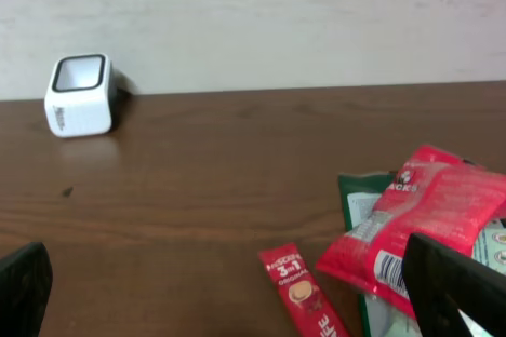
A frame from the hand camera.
Projected onto the approach axis, the distance from the fingertips to the red snack bag located at (x=317, y=321) comes to 9.5 cm.
Aligning the fingers with the red snack bag located at (x=317, y=321), as seen in the wrist camera, takes a vertical move of 14.0 cm down.
The distance from the fingertips to the white barcode label located at (x=389, y=263) is 18.1 cm.
